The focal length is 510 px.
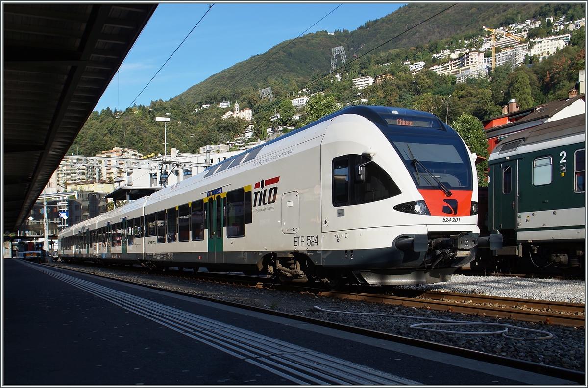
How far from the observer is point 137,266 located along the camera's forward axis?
97.1 feet

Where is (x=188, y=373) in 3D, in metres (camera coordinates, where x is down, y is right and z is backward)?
(1.68, -0.98, -4.75)

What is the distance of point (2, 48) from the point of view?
8195mm

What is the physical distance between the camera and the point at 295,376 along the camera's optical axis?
4586 millimetres

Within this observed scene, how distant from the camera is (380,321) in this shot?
742 cm

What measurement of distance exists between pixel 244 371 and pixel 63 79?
953 centimetres

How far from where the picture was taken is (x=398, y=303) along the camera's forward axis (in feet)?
30.2

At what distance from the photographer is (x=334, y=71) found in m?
28.2

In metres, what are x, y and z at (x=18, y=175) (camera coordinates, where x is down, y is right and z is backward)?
(-0.91, -13.64, -25.12)

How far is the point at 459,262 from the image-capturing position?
934 cm

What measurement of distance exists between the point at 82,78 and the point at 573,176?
1181cm

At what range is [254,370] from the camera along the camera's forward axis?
4793mm

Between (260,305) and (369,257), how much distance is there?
7.45 feet

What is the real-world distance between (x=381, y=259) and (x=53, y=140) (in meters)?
12.6

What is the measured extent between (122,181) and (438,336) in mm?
60034

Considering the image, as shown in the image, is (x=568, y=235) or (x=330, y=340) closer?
(x=330, y=340)

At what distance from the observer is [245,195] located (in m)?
13.1

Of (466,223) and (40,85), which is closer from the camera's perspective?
(466,223)

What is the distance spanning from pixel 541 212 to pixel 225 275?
10.5 metres

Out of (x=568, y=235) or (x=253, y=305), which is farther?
(x=568, y=235)

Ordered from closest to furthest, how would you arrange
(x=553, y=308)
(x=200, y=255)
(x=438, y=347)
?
(x=438, y=347)
(x=553, y=308)
(x=200, y=255)

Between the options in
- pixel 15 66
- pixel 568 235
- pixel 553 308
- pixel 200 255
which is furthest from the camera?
pixel 200 255

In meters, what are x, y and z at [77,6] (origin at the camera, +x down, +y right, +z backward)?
(-3.04, -3.51, -8.22)
